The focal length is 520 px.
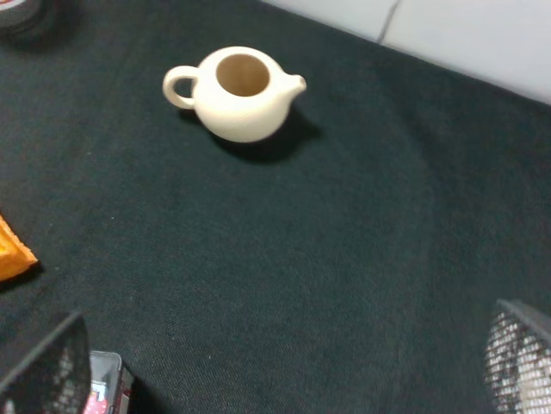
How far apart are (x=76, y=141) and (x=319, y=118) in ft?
0.74

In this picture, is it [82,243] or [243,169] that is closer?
[82,243]

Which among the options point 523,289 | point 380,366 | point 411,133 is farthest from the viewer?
point 411,133

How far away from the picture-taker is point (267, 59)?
466 mm

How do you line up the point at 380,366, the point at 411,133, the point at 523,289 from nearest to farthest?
1. the point at 380,366
2. the point at 523,289
3. the point at 411,133

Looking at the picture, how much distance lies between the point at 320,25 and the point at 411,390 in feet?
1.24

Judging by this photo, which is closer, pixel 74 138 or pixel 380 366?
pixel 380 366

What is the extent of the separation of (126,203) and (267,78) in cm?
16.3

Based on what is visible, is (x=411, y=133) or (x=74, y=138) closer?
(x=74, y=138)

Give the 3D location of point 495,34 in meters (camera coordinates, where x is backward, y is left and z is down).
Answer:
(-0.518, -0.213, -0.170)

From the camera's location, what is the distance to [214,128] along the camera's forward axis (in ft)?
1.52

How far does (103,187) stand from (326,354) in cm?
23.3

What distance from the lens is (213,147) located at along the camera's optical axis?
0.48 metres

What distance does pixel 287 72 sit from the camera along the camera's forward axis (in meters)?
0.54

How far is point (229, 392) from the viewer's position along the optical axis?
1.290 feet

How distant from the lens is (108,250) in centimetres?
42.8

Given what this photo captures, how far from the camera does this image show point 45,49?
50.6 centimetres

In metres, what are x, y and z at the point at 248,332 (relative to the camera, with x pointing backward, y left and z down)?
(-0.414, 0.023, 0.098)

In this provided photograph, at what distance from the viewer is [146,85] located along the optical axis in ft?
1.65

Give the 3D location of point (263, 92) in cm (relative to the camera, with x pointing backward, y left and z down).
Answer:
(-44.7, 1.1, -9.8)

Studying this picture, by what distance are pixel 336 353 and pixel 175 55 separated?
0.32 m

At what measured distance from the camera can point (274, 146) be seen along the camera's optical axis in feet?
1.62

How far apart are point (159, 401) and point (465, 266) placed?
0.28 meters
